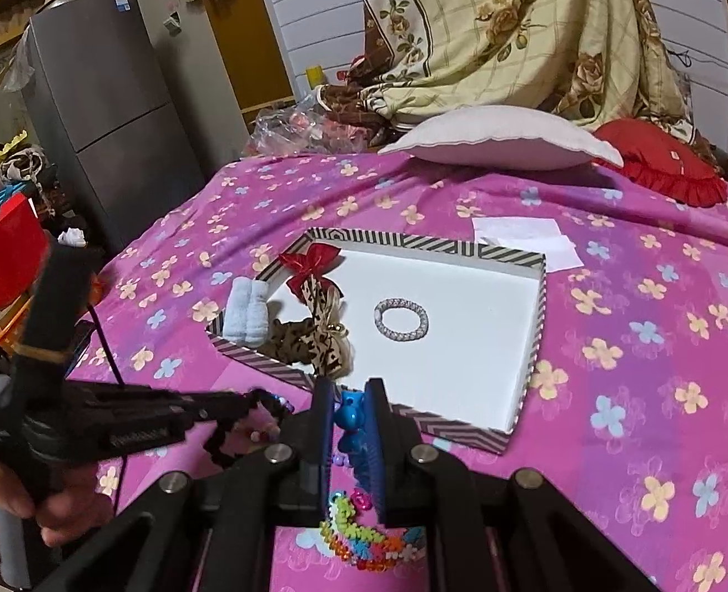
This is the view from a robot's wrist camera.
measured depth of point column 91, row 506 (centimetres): 12.5
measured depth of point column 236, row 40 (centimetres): 113.1
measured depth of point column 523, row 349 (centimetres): 30.0
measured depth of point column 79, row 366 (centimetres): 42.0
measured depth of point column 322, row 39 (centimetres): 103.4
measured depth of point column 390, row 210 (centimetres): 54.6
